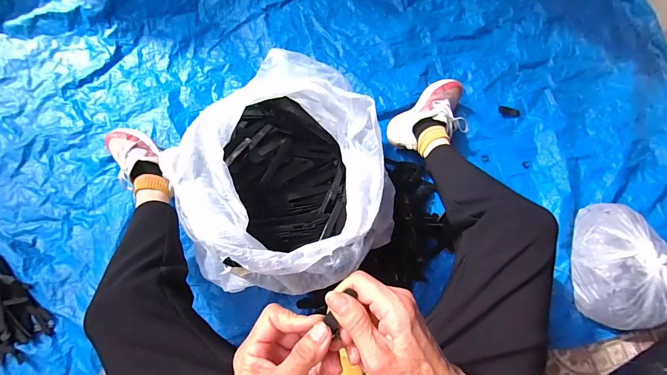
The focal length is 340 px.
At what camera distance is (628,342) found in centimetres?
77.8

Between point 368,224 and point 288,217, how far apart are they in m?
0.119

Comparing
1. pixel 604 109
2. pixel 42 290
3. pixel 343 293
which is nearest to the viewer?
pixel 343 293

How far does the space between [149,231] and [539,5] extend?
1.232 m

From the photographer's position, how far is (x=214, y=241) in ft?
1.299

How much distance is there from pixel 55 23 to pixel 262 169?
942mm

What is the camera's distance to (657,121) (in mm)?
953

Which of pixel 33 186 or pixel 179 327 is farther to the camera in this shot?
pixel 33 186

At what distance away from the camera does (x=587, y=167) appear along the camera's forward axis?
878 millimetres

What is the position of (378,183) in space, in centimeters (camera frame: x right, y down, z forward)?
(6.3, -0.6, 47.1)

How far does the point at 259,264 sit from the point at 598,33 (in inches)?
48.80

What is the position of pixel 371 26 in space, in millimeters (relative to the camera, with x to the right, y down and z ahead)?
(114, -487, 1020)

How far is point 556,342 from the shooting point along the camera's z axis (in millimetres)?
760

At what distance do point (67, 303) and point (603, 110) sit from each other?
142.2 centimetres

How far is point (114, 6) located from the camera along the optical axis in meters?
0.968

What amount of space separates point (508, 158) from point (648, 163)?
377 millimetres

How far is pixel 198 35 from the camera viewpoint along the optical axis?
1006mm

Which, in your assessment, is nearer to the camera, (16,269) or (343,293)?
(343,293)

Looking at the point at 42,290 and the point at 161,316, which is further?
the point at 42,290

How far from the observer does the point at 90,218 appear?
809mm

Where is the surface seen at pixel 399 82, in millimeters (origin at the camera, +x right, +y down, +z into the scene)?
(186, -295, 948)

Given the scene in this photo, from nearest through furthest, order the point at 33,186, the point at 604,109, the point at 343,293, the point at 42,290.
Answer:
1. the point at 343,293
2. the point at 42,290
3. the point at 33,186
4. the point at 604,109

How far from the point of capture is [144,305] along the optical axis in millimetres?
461
